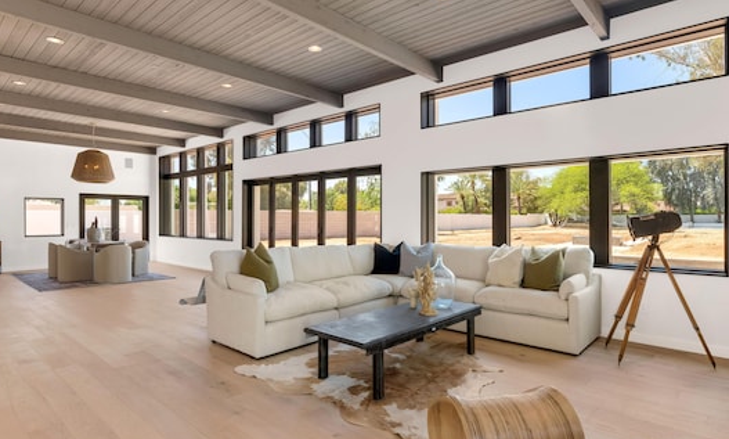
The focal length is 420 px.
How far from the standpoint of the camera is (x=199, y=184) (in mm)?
9999

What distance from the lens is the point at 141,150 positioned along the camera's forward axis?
10996 millimetres

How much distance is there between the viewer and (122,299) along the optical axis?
6084mm

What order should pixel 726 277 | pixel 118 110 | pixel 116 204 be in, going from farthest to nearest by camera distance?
pixel 116 204
pixel 118 110
pixel 726 277

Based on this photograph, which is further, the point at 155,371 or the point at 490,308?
the point at 490,308

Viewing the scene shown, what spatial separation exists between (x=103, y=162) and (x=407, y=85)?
4.86 meters

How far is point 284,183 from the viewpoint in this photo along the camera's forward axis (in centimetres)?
809

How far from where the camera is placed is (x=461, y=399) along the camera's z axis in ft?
6.68

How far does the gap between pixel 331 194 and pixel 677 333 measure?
496 cm

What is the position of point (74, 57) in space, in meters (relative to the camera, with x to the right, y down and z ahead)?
(-3.67, -2.04, 5.22)

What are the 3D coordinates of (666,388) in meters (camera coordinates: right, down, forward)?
(2.19, 1.24, 3.19)

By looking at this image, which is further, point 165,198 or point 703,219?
point 165,198

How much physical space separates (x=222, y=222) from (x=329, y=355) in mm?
6390

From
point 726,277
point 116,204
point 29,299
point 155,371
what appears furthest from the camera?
point 116,204

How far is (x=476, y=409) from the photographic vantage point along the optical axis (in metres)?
1.97

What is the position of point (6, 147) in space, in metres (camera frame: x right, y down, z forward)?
(-7.91, -1.58, 8.98)

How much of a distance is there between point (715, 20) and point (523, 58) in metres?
1.69

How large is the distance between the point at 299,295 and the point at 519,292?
217cm

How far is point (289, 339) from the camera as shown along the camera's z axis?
12.7ft

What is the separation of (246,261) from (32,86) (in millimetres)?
5056

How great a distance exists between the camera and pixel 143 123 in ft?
26.6

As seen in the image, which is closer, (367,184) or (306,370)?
(306,370)

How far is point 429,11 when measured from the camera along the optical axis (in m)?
4.39
